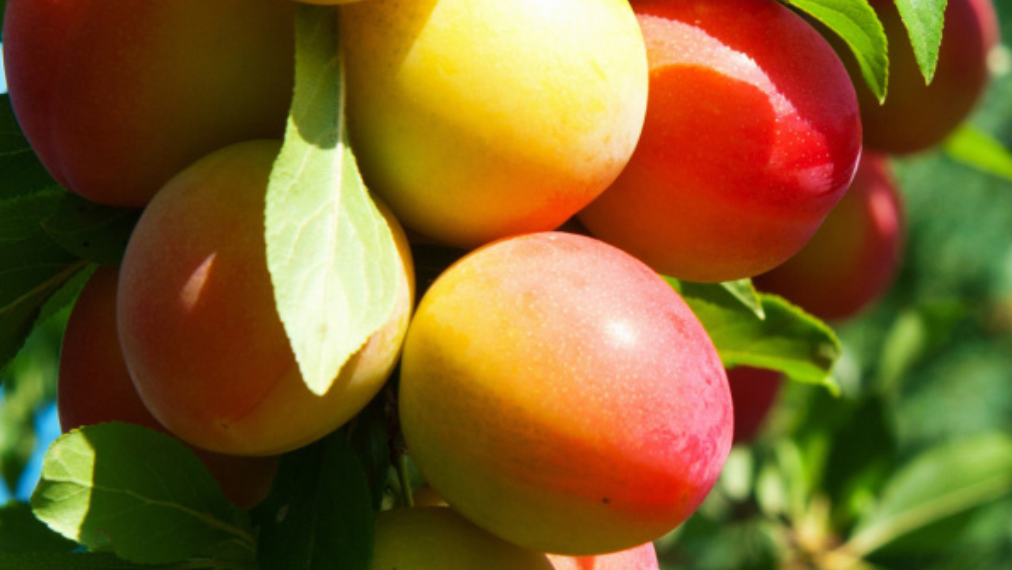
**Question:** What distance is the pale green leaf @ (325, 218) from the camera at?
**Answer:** The distance from the camera to the pale green leaf @ (325, 218) comes out to 0.305 m.

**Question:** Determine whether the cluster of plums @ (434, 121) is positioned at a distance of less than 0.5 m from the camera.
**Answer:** yes

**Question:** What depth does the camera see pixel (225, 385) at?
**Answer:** From the lens, pixel (225, 385) is about 0.314 m away.

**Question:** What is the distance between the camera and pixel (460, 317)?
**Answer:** The image puts pixel (460, 317) at a depth of 0.323 m.

